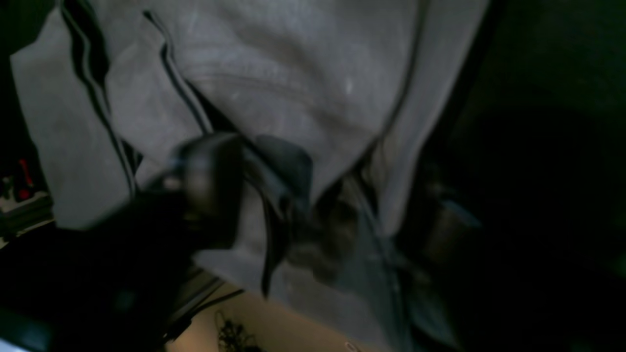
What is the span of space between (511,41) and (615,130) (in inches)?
1.42

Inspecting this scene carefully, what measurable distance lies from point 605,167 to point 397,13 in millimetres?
73

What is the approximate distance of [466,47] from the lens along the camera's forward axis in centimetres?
6.7

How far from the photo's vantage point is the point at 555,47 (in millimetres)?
70

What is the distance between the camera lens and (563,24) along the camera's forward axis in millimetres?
67

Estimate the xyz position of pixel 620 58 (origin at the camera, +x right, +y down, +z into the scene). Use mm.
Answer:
(76, -29, 64)

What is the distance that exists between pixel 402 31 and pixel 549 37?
38mm

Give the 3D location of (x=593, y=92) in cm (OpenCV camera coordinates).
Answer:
(7.3, -2.2, 6.9)

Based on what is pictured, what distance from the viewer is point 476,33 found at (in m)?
0.067

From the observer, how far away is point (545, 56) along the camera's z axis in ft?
0.235

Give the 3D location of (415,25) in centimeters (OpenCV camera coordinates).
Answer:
(2.9, -4.3, 7.7)

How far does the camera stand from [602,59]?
0.066 metres

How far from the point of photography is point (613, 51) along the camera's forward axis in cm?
6.4

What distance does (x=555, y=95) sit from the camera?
0.070 meters

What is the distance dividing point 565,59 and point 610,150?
2.8cm

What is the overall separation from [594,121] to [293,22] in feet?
0.318

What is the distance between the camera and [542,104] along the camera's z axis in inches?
2.60
